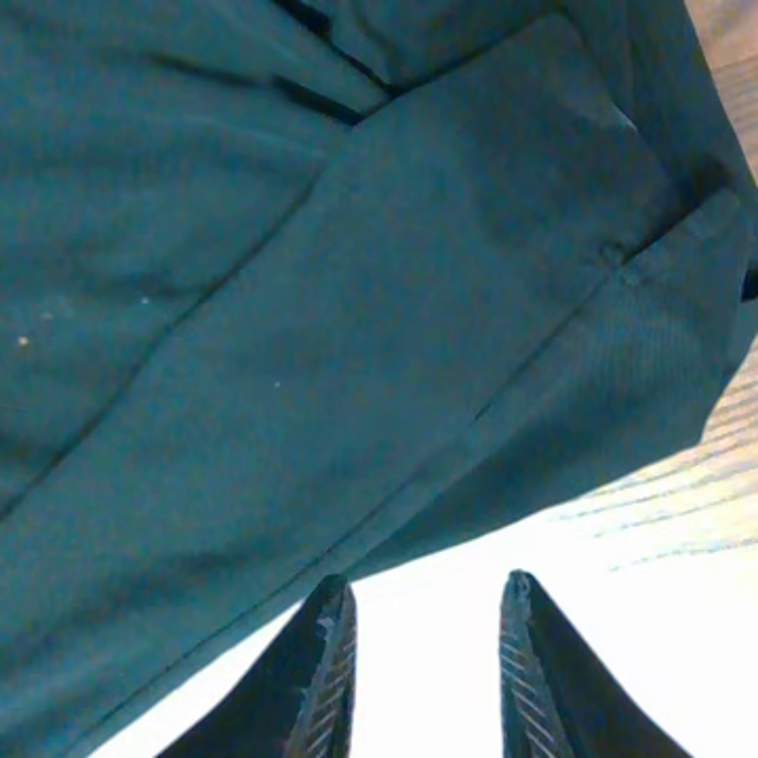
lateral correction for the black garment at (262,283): left 63 millimeters
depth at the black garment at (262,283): 257 millimeters
